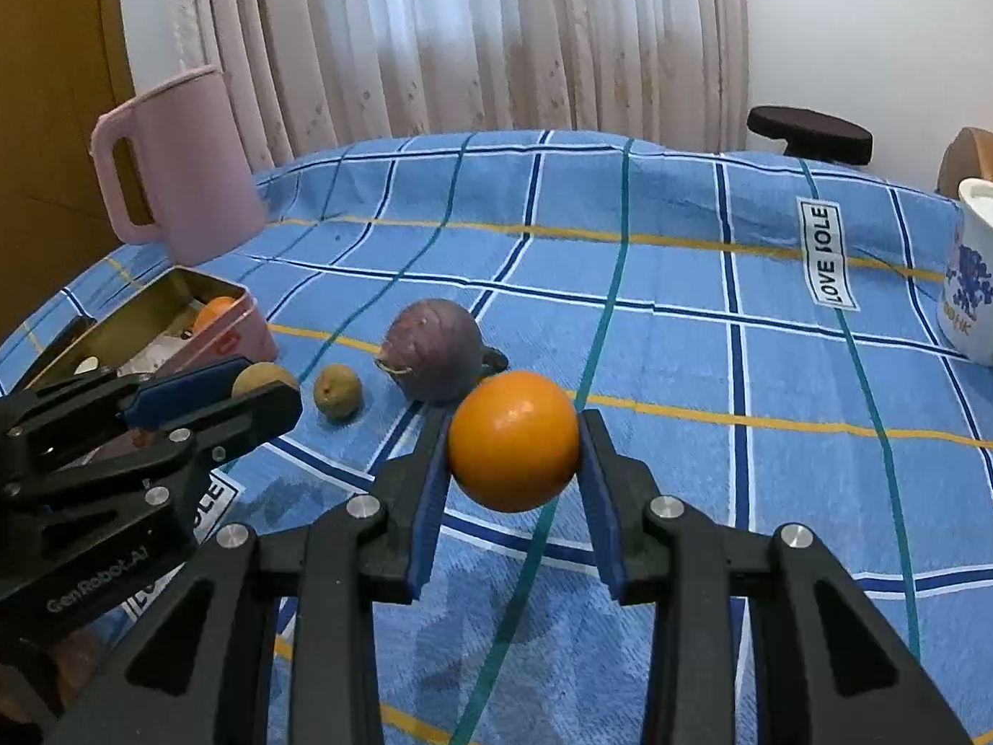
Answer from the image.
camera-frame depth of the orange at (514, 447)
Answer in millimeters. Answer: about 101 mm
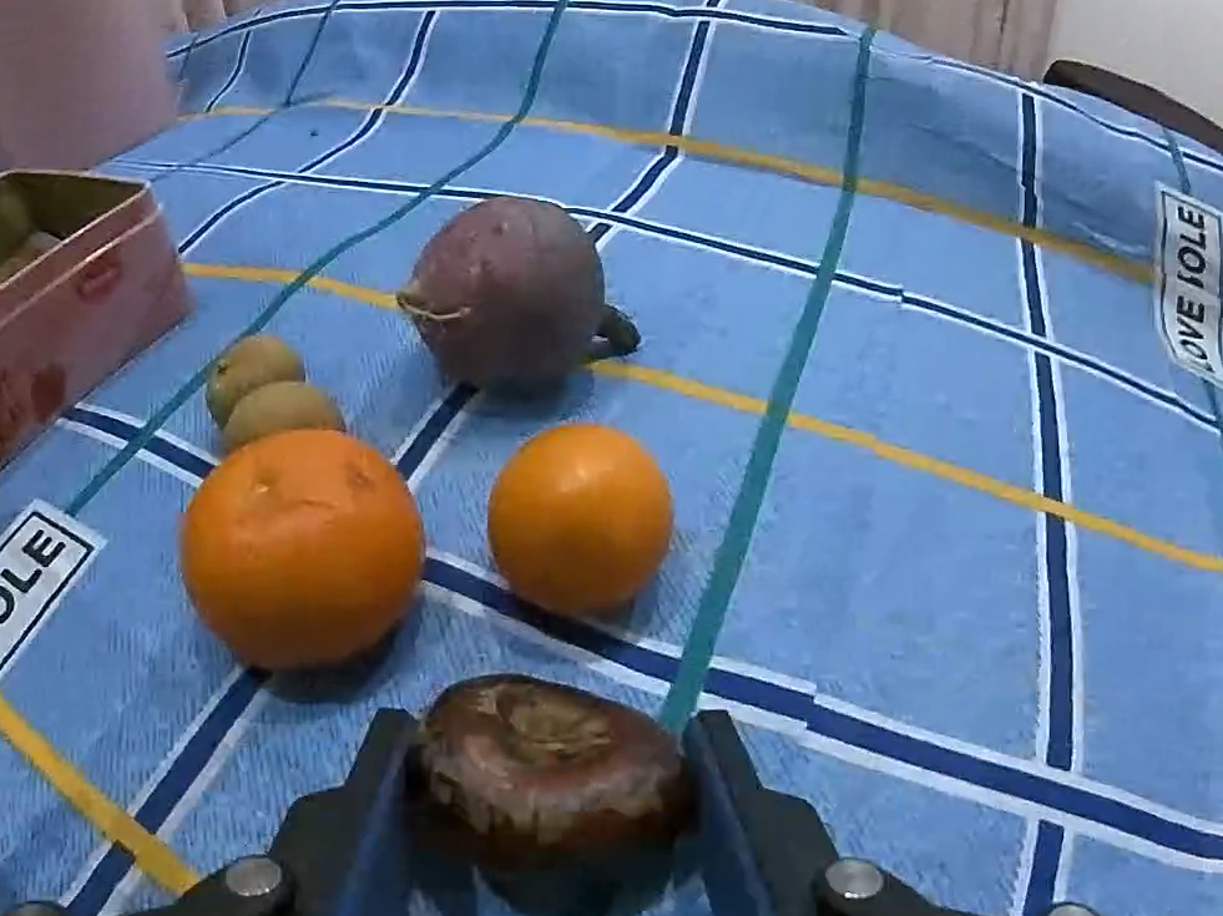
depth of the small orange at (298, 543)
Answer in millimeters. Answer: about 125 mm
